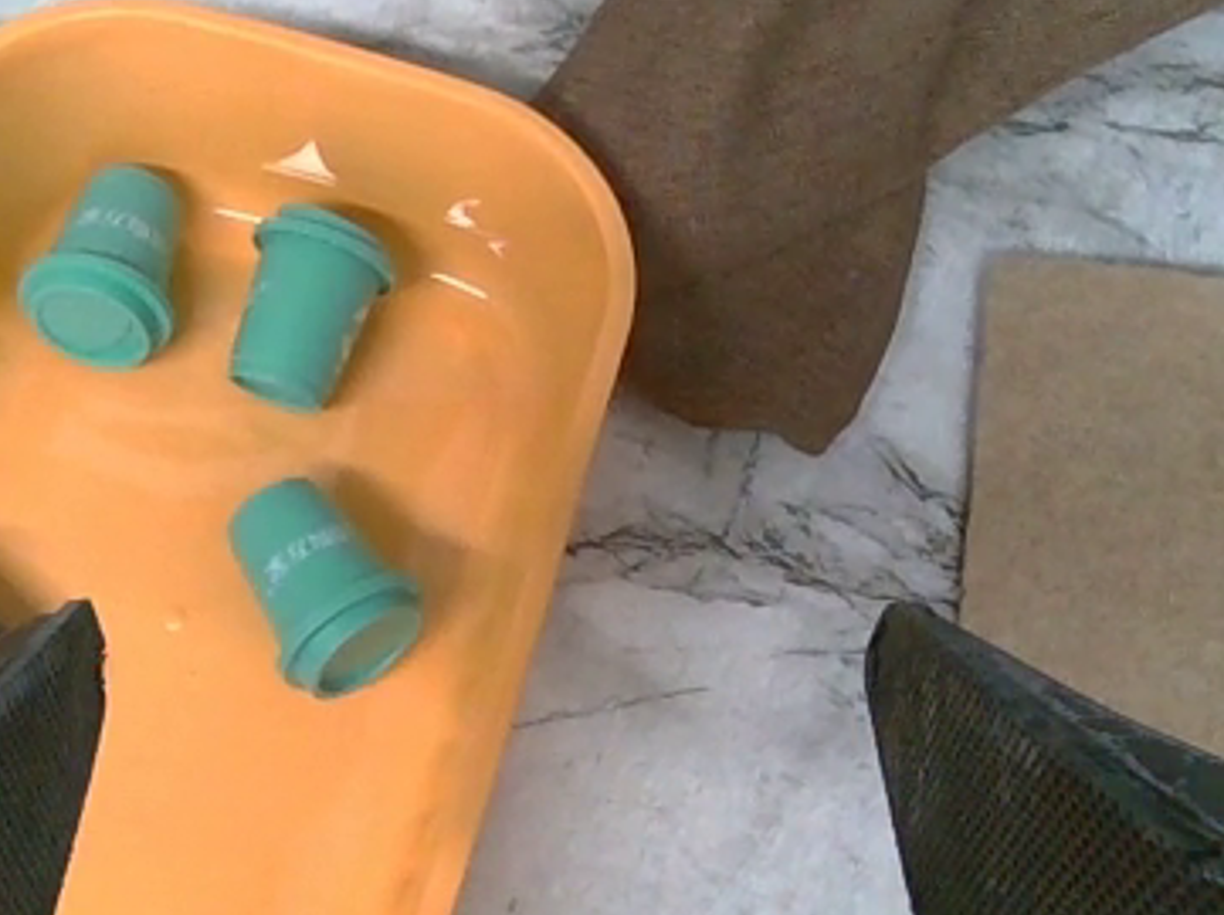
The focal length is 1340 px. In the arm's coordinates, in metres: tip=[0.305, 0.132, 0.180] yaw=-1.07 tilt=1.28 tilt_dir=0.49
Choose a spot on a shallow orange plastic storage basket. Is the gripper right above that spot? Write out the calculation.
Shallow orange plastic storage basket: pixel (276, 838)
Where the gripper would land: (455, 807)
Gap right in the picture ≈ -0.040 m
Gap up in the picture ≈ 0.004 m
Picture right, in the arm's axes = (cos(yaw), sin(yaw)) = (cos(-1.07), sin(-1.07)) = (0.480, -0.877)
Picture up, in the arm's axes = (-sin(yaw), cos(yaw)) = (0.877, 0.480)
Move = gap right × picture right + gap up × picture up = -0.040 × (0.480, -0.877) + 0.004 × (0.877, 0.480) = (-0.016, 0.037) m
Goal = tip + move = (0.305, 0.132) + (-0.016, 0.037) = (0.289, 0.169) m
Distance to move = √((-0.016)² + 0.037²) = 0.040 m
Lined up (within 0.02 m)? 0.040 ≥ 0.02, so no
